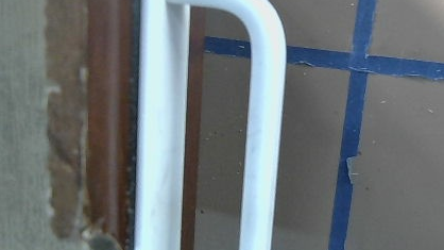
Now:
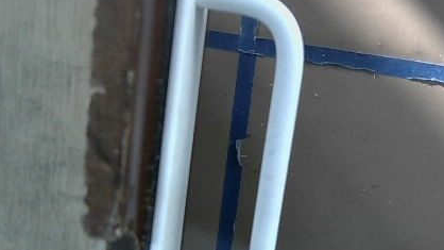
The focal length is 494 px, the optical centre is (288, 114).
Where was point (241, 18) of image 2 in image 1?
[353, 36]
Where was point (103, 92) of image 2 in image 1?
moved
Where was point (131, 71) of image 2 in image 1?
moved
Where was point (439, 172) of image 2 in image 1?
out of view
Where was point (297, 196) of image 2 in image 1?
[411, 213]
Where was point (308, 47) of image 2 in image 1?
[422, 63]
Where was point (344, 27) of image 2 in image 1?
out of view
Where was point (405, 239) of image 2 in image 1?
out of view
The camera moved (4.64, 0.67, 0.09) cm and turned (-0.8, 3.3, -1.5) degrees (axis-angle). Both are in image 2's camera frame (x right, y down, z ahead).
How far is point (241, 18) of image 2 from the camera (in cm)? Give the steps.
In image 1: (353, 36)
Lens distortion: small
With the camera's turn undone = (353, 36) rotated by (0.8, -3.3, 1.5) degrees = (326, 31)
Shift in x = 326 − 241 = 85 px
Pixels from centre = 326 − 288 = 38 px
Depth = (focal length × move right − pixels from centre × move ahead) ÷ shift = (494 × 4.64 − 38 × 0.09) ÷ 85 = (2292.16 − 3.42) ÷ 85 = 2288.74 ÷ 85 = 26.9 cm
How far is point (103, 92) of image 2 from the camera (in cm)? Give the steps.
In image 1: it moved, so can't triangulate
Depth by eye ≈ 10.4 cm
